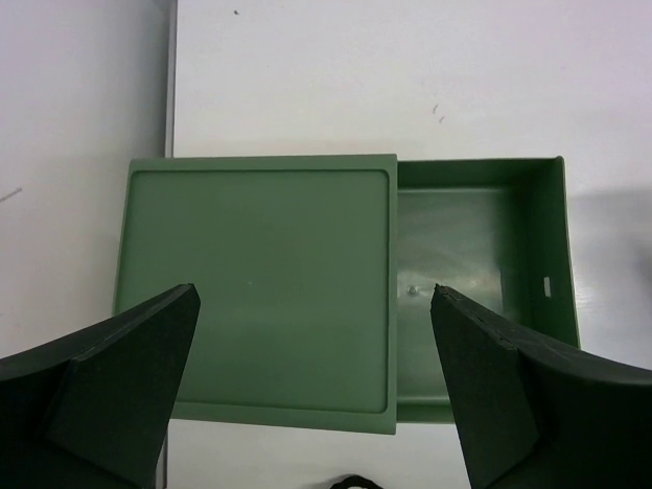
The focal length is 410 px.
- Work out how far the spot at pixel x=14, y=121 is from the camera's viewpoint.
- 404mm
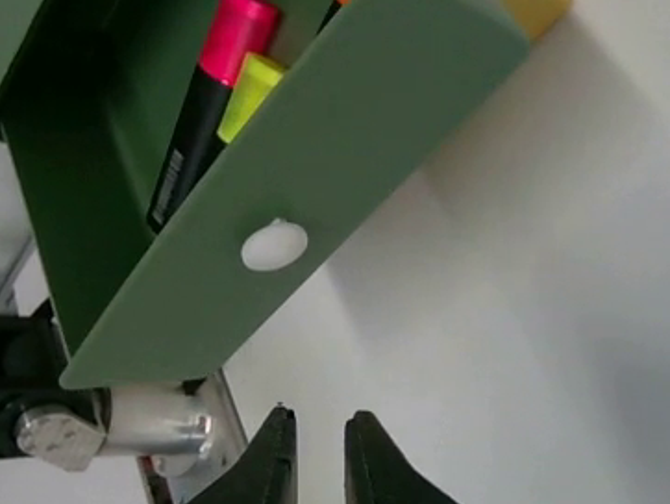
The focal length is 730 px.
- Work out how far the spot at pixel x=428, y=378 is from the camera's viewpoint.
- 393mm
